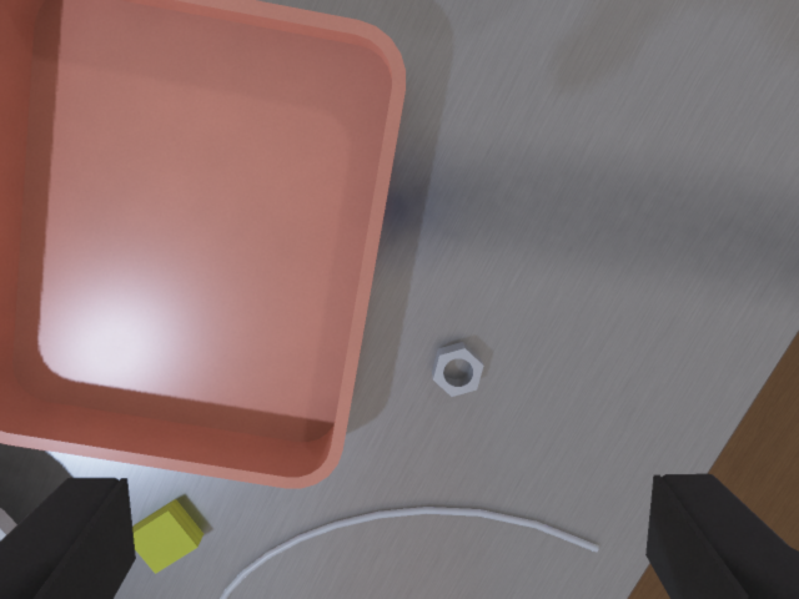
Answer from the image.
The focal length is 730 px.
Query: gripper has to go left to reach the block? (Y/N)
Result: Y
Query: Could you tell me the side and height adjustment to line the gripper up with pixel 135,568 (inches)? Digits only. Use signs: + is right and up.
Result: [-4.7, -5.7]
Query: Where is the nut left-right relative to the gripper fingers, and how far (inches)? Digits only. Positive means right.
Result: 1.2
Query: Work out how much the end effector should move sideways and vertically to point at the tray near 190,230. [inches] Digits only. Use signs: + is right and up.
Result: [-3.3, 0.5]
